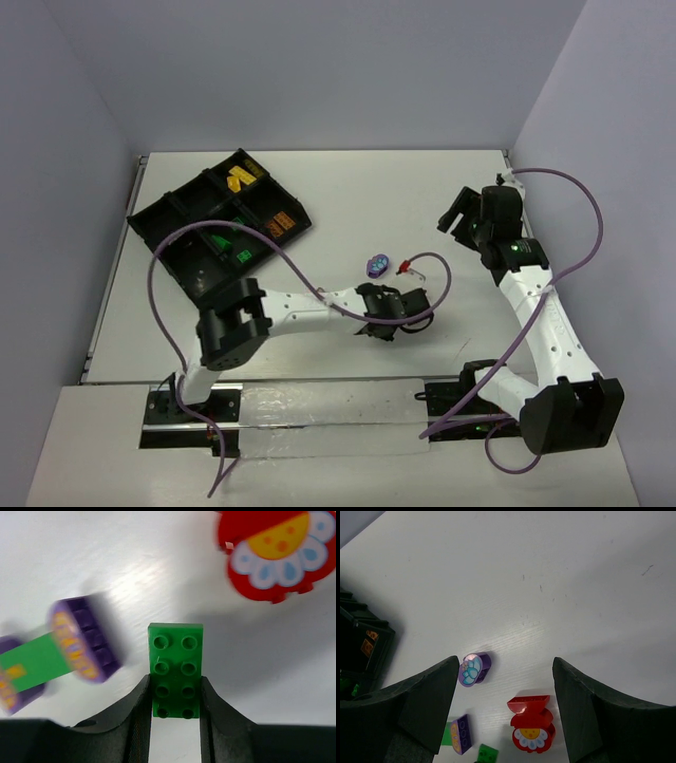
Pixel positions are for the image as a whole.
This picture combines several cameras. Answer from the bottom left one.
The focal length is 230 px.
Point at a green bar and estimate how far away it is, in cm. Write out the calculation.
Position in the image: (53, 654)
Edges: (24, 643), (43, 683)
Size in pixels = sqrt((43 - 24)^2 + (683 - 643)^2) = 44 px
Real size ≈ 3.2 cm
Depth = focal length * real size / size in pixels = 230 * 3.2 / 44 = 16.7 cm
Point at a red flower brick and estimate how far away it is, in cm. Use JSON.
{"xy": [281, 552], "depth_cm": 12.3}
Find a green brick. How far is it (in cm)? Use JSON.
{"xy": [175, 657], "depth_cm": 12.8}
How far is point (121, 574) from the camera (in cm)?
17.0
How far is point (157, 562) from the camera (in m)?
0.16
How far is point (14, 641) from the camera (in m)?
0.20
